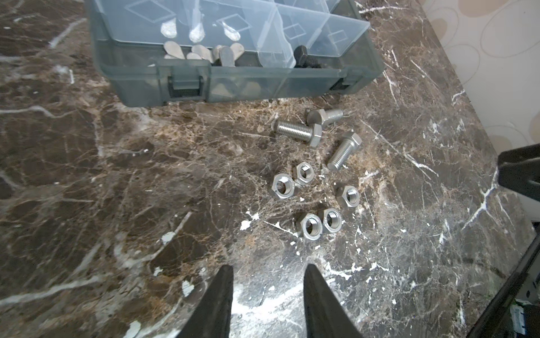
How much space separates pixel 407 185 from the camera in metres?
0.282

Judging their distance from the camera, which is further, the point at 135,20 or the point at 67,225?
the point at 135,20

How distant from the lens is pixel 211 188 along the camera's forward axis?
0.568 ft

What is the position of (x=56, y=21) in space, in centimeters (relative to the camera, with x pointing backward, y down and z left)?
(-16.1, -11.6, 18.0)

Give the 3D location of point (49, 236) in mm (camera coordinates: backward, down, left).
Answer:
(-125, 42, 145)

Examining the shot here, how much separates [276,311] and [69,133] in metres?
0.214

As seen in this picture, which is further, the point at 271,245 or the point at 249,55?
the point at 249,55

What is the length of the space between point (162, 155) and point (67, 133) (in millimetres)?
66

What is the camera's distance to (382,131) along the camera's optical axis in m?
0.292

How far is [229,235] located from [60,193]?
4.89 inches

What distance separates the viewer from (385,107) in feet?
1.025

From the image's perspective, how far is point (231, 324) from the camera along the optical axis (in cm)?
15.1

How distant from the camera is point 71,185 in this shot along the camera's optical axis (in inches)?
5.37

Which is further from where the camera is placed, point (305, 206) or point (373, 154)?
point (373, 154)

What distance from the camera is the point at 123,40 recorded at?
0.558 feet

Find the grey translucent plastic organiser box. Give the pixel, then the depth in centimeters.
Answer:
(262, 83), 18.3 centimeters

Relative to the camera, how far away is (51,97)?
0.477 feet

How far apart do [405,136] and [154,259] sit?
37.4cm
